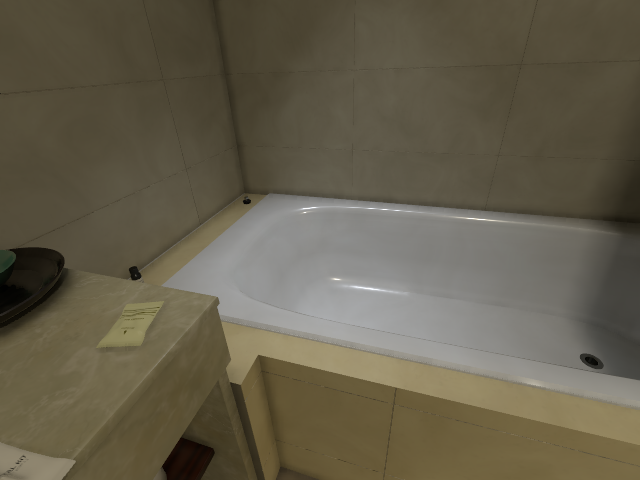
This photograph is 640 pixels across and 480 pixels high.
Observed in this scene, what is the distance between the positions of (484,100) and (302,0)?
0.797m

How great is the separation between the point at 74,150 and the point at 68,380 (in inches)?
26.85

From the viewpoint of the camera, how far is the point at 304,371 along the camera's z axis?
740 millimetres

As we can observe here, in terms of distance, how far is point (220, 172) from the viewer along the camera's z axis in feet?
4.849

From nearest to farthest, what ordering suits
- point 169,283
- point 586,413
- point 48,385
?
point 48,385, point 586,413, point 169,283

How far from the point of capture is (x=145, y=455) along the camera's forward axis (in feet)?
1.451

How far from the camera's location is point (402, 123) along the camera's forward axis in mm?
1307

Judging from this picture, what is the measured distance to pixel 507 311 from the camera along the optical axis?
4.569 feet

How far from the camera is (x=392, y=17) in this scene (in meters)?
1.142

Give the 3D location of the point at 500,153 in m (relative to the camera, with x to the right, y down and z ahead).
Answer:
(0.729, -0.349, 1.256)

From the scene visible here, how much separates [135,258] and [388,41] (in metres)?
1.217

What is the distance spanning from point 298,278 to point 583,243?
1.194 m

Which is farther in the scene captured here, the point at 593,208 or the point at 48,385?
the point at 593,208

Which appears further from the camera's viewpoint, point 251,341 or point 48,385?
point 251,341

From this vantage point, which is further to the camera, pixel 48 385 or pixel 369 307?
pixel 369 307

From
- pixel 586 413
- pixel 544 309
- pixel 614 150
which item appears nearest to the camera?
pixel 586 413

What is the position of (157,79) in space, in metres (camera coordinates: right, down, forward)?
(-0.560, -0.553, 1.071)

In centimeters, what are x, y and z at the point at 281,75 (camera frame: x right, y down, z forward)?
(-16.8, -71.7, 135.5)

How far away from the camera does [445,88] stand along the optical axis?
1.202 meters

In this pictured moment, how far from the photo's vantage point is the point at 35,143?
0.752 m

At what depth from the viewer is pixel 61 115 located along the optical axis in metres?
0.799

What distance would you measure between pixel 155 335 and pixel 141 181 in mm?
754

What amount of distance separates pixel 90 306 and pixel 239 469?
613mm
